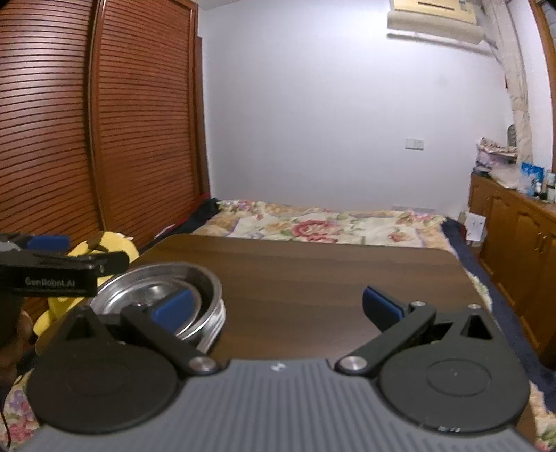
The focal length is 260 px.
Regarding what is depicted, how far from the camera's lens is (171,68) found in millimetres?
1060

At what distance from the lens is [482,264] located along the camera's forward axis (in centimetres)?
152.7

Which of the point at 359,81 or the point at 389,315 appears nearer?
the point at 389,315

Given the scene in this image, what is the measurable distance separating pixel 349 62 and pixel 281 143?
951 mm

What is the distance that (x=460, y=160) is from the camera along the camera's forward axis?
69.58 inches

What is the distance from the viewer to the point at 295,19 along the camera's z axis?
1.726 metres

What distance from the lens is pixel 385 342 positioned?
0.062 metres

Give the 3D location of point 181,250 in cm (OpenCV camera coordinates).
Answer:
(-21.6, 4.9, 53.7)

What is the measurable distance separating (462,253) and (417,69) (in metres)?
1.607

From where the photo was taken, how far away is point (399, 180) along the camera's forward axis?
2010 millimetres

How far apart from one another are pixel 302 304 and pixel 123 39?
1.190m

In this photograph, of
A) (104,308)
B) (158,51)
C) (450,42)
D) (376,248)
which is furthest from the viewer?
(450,42)

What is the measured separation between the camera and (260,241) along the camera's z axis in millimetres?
562

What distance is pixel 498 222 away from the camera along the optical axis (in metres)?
1.308

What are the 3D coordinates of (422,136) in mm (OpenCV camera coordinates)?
(1201, -766, 1818)

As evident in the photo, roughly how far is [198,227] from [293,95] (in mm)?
1459

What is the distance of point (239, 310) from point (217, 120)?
2.295 metres

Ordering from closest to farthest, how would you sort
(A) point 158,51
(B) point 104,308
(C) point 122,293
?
(B) point 104,308, (C) point 122,293, (A) point 158,51

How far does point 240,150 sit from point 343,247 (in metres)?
2.008

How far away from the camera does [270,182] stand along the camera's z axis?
2340 mm

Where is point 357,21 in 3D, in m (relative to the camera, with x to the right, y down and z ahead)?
(0.669, -1.768, 1.599)

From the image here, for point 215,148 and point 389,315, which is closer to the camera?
point 389,315

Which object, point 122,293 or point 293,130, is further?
point 293,130
